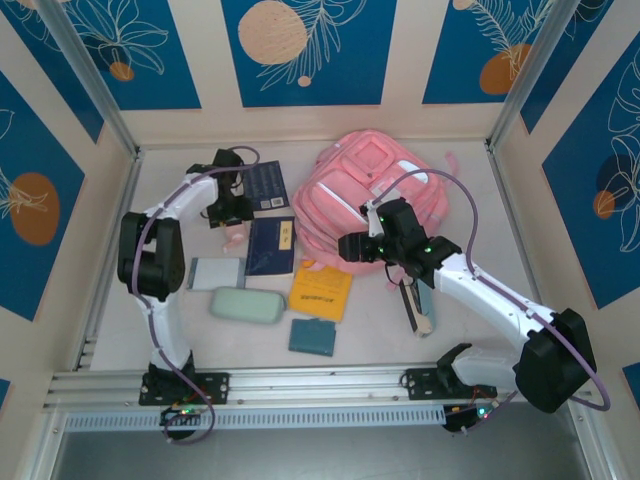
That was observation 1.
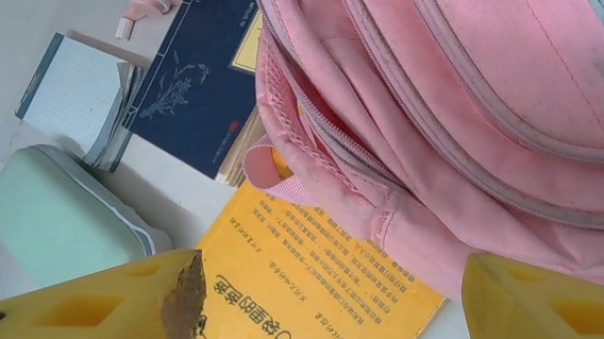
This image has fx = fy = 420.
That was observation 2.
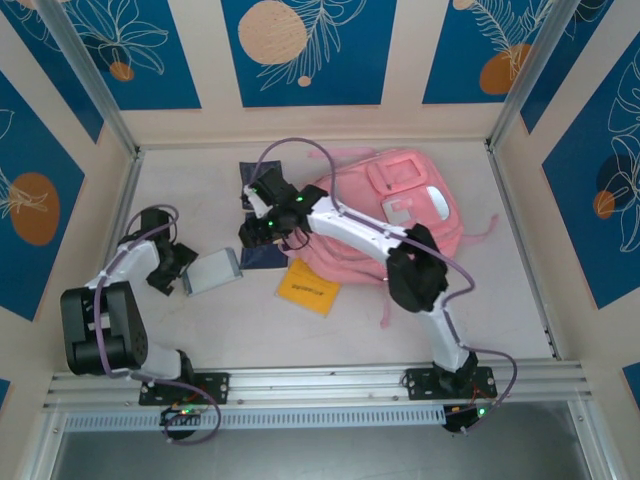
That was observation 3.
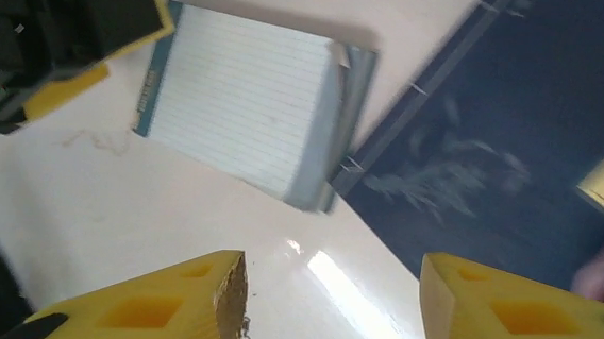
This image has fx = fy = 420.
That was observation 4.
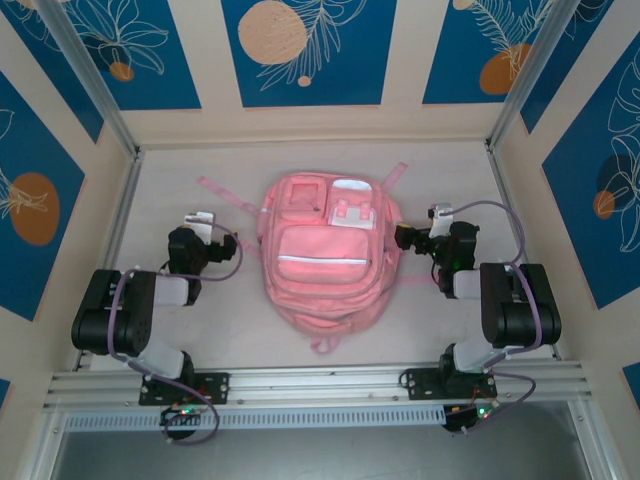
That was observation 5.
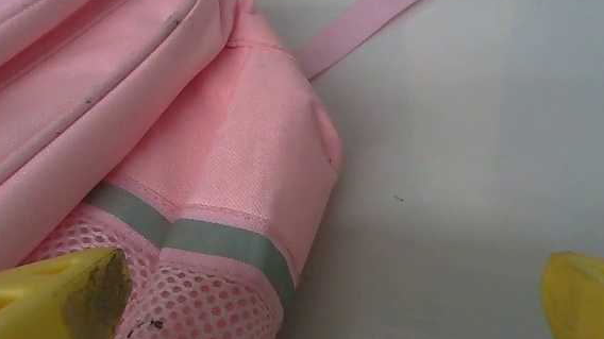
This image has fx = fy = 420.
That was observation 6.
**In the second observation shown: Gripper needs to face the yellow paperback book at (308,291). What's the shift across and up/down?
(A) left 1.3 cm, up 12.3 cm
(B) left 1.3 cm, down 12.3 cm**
B

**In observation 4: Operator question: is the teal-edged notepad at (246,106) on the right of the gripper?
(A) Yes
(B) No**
B

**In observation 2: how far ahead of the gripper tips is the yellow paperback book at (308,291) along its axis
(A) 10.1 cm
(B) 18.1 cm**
A

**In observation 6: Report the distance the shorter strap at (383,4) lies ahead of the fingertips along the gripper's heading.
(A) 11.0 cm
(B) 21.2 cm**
B

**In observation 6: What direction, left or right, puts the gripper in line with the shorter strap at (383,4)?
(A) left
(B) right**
B

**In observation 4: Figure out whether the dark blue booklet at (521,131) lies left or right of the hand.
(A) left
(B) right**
B

